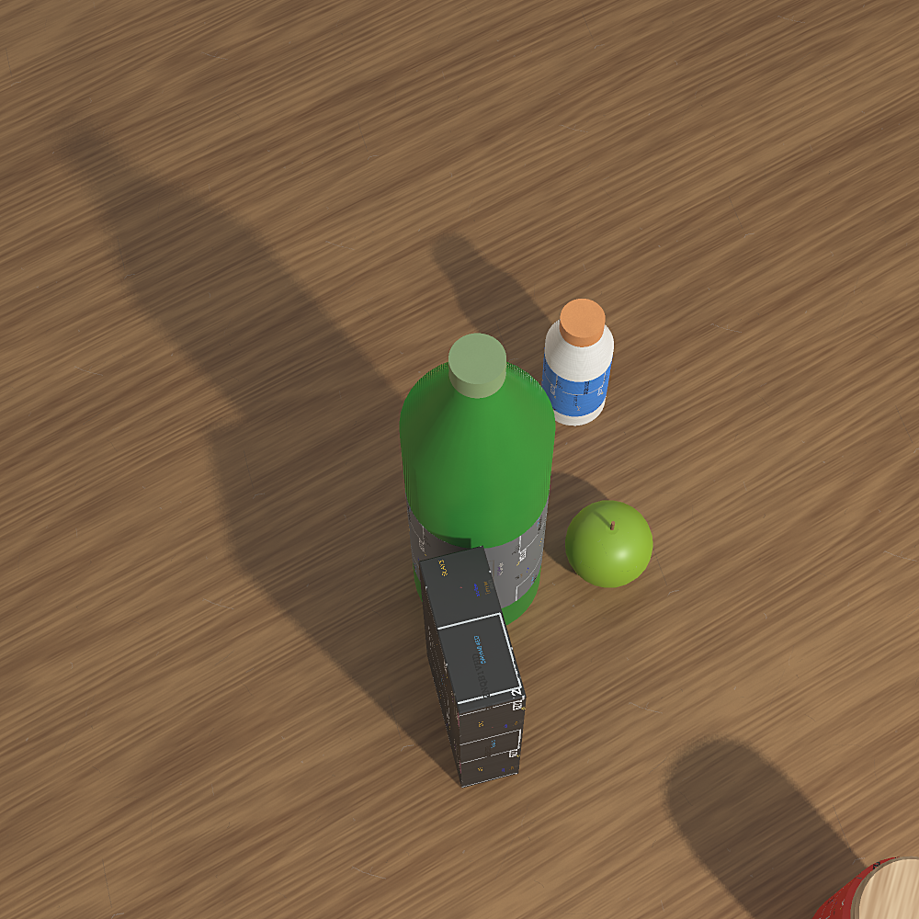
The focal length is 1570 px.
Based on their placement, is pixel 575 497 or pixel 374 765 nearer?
pixel 374 765

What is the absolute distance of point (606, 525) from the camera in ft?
3.445

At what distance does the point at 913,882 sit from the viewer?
0.874 m

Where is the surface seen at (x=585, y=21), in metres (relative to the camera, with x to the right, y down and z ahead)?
(0.104, -0.361, 1.297)

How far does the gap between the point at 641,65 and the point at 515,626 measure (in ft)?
1.608

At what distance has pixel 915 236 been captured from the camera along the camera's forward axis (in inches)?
47.52

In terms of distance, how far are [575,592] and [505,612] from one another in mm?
61

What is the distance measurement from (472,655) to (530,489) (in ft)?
0.324

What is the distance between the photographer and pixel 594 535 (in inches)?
41.29

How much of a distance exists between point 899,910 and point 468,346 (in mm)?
392

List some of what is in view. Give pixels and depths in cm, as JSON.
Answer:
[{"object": "box", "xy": [472, 665], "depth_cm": 88.0}]

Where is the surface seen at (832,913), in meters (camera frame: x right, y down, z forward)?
(0.218, 0.265, 0.919)

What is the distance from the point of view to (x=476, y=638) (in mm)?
887

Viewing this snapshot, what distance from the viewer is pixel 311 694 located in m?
1.060

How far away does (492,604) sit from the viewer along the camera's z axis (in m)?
0.895

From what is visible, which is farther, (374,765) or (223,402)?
(223,402)

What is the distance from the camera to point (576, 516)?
42.10 inches

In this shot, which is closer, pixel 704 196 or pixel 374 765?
pixel 374 765
